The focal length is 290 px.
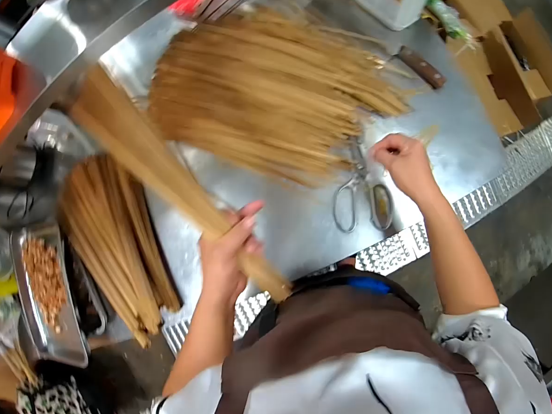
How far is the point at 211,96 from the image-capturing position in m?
0.545

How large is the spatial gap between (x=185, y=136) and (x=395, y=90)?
17.83 inches

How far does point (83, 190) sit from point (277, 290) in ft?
1.695

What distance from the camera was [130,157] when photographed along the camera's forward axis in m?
0.330

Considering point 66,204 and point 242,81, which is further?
point 66,204

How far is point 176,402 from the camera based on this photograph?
0.208m

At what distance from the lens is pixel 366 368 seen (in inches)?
8.36

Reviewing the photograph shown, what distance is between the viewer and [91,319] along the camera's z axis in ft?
1.968

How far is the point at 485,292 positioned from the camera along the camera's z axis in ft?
1.032

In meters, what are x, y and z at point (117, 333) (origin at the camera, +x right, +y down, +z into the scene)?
(-0.418, 0.338, 0.627)

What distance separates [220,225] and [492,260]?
1645 millimetres

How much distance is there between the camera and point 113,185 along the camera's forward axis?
1.842 ft

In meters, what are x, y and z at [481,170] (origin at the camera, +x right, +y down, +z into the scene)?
(0.436, -0.078, 0.494)

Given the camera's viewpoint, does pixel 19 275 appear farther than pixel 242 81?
Yes

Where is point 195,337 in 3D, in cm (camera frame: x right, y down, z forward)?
(-10.4, 17.3, 34.0)

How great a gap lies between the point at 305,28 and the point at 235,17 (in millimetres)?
174

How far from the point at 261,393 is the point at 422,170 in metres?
0.332

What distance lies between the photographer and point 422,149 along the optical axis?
0.365 metres

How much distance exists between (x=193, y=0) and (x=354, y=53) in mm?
411

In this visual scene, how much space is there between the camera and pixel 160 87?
57.2 centimetres
